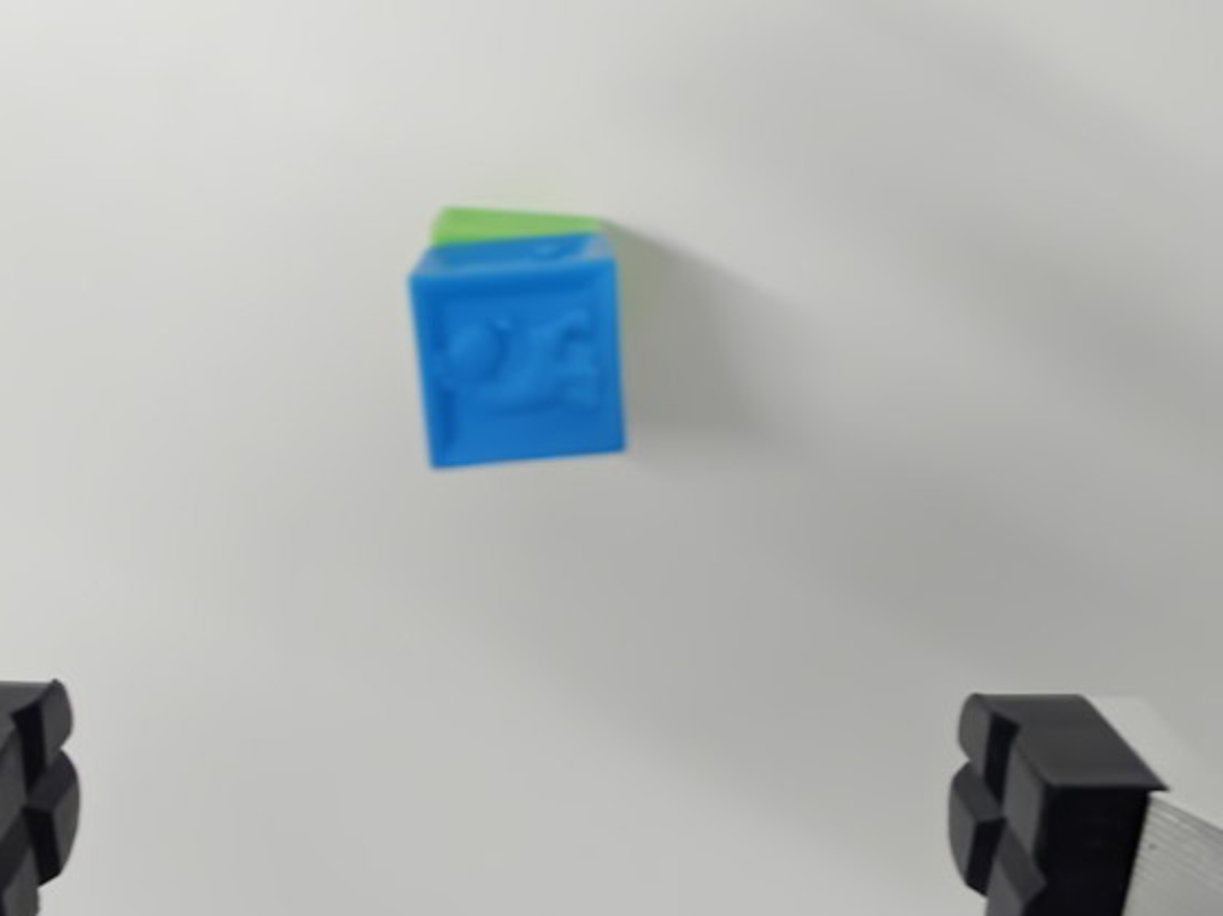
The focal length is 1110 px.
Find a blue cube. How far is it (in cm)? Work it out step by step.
Location: (512, 313)
Edge pixels: (419, 357), (618, 340)
Apparent size = √((618 - 419)² + (357 - 340)²) = 200 px
Real size ≈ 5.3 cm
Depth = focal length · real size / apparent size = 1110 · 5.3 / 200 = 29.4 cm
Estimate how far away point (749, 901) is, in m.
0.452
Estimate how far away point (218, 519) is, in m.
0.410
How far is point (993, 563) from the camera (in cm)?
41.4
